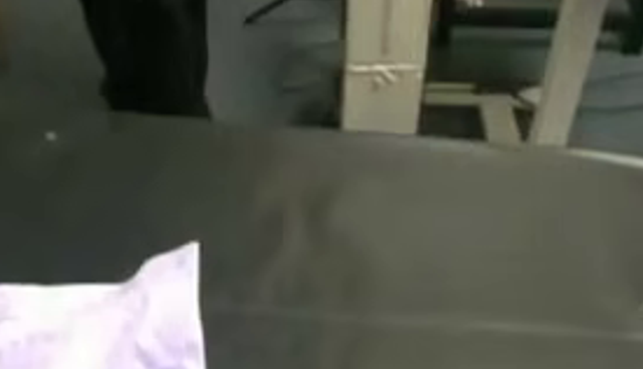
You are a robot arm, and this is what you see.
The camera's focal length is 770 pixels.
Q1. If I drew a straight line from the surface at x=47, y=52 to the surface at x=606, y=220, how long would it be, in mm? No need to be exact.
A1. About 1986 mm apart.

Q2. Is the camera more than 1000 mm away from the surface at x=47, y=52? Reply YES or NO.
A2. YES

Q3. What's the spatial distance between the surface at x=101, y=269 and the surface at x=503, y=134, in mm? No need to be exact.
A3. It's about 1552 mm.

Q4. Can you tell me which is farther away, the surface at x=606, y=220 or the surface at x=391, y=94?
A4. The surface at x=391, y=94 is more distant.

Q5. How far is the surface at x=101, y=269 from me, looking through this camera, in mm? No need to be exact.
A5. The surface at x=101, y=269 sits about 316 mm away.

Q6. The surface at x=503, y=134 is how far from the camera, in mm? No need to be exact.
A6. That's 1783 mm.

Q7. Which is further into the scene, the surface at x=480, y=302 or the surface at x=139, y=29?
A7. It's the surface at x=139, y=29.

Q8. Could you work out the distance between the surface at x=480, y=302 and the surface at x=391, y=94, in mm? No need to be exact.
A8. It's about 874 mm.

